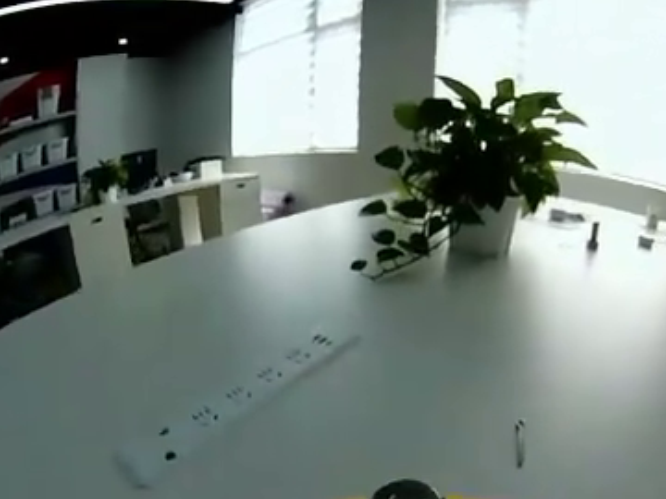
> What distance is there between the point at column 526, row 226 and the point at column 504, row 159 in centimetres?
44 centimeters
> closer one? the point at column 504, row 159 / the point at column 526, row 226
the point at column 504, row 159
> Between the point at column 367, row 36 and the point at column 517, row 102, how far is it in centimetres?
243 centimeters
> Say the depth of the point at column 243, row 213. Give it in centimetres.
311 centimeters
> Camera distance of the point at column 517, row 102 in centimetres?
65 centimeters
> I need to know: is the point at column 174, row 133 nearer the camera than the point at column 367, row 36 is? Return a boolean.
false
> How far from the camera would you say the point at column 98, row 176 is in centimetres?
259 centimeters
